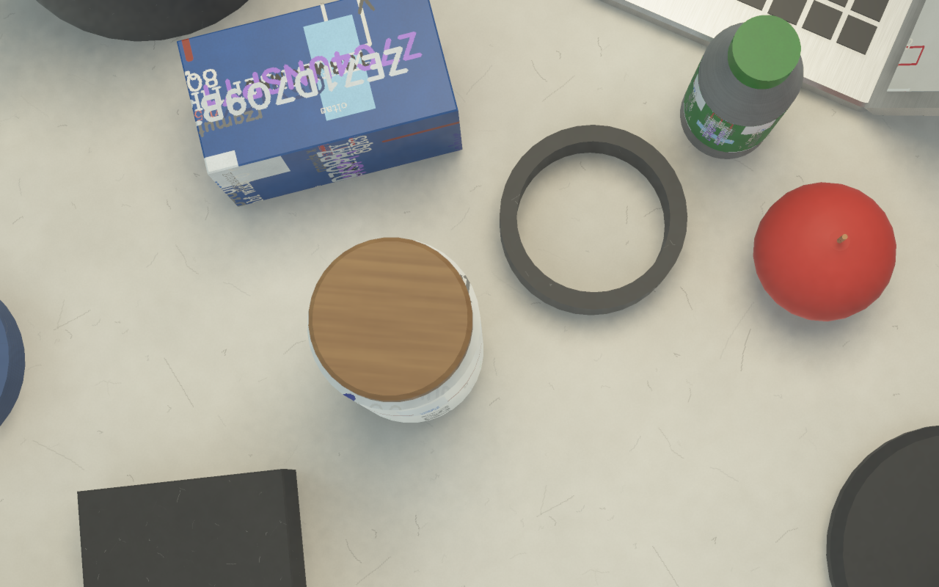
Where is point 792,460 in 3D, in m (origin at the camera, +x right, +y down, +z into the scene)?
(0.161, 0.083, 0.695)

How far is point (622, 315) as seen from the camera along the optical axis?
0.707m

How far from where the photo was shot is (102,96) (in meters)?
0.728

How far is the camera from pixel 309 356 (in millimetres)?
707

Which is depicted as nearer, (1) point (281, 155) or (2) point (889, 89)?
(1) point (281, 155)

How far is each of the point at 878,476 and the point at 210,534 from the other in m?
0.321

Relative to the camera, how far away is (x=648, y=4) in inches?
28.20

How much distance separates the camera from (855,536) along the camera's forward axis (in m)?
0.672

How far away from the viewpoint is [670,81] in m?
0.723

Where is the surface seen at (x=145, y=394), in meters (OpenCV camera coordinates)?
(-0.164, 0.051, 0.706)

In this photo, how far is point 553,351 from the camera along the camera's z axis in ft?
2.313

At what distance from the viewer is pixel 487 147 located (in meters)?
0.720

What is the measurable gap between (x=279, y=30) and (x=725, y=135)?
219mm

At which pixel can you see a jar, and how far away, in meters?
(397, 329), 0.564 meters

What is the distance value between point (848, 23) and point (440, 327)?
0.969 ft

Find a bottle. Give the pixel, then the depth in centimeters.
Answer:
(742, 86), 62.4 centimeters

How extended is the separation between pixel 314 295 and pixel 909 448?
30.7 cm

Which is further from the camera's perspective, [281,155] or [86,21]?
[86,21]
